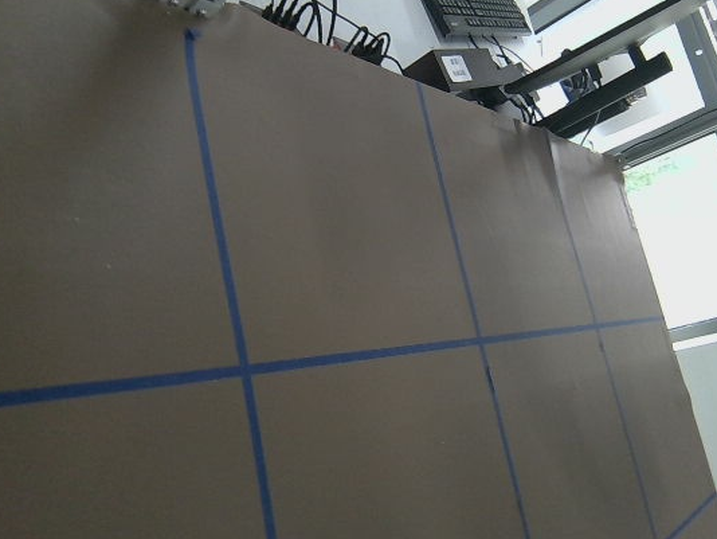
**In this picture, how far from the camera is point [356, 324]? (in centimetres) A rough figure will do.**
68

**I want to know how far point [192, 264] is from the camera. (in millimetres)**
551

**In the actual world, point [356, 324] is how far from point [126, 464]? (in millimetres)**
290

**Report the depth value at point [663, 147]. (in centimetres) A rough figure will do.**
142

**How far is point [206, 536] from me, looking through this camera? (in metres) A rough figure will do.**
0.48

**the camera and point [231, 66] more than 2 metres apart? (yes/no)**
No.

